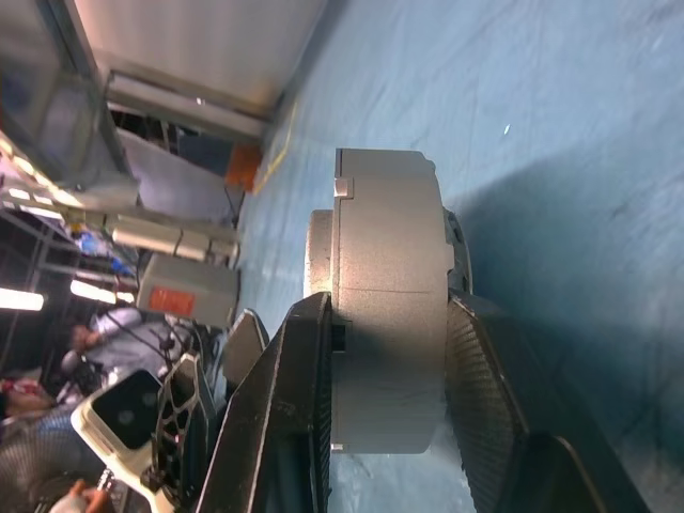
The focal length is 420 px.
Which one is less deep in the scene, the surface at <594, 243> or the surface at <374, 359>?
The surface at <374, 359>

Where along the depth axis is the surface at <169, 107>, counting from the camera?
35.1 inches

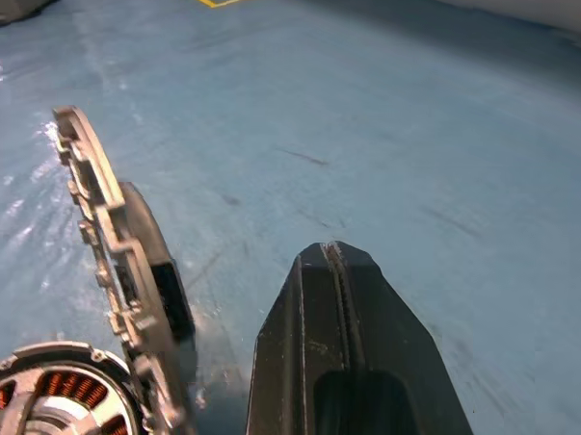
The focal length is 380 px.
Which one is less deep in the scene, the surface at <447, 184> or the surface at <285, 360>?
The surface at <285, 360>

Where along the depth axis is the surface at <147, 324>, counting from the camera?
3.3 inches

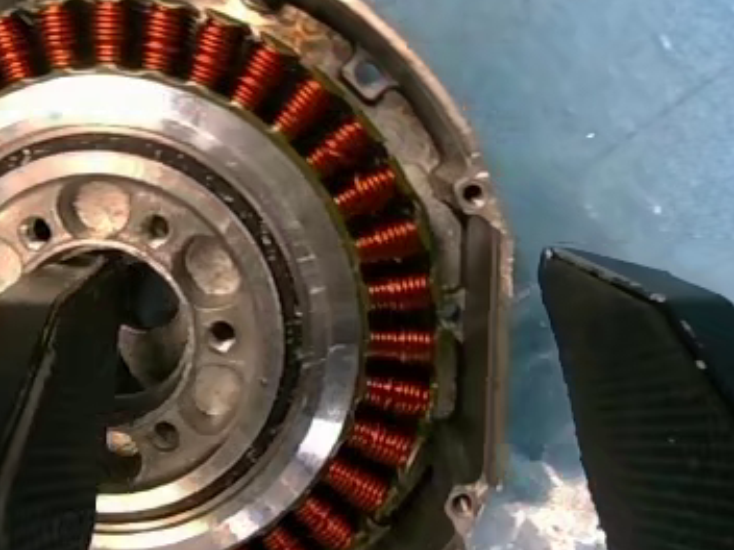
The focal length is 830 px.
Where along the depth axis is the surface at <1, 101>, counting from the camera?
3.6 inches

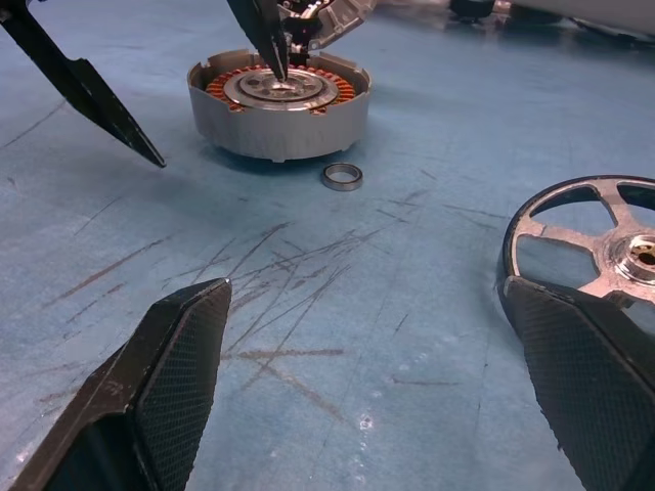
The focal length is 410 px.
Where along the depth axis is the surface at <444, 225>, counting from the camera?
7.3 inches

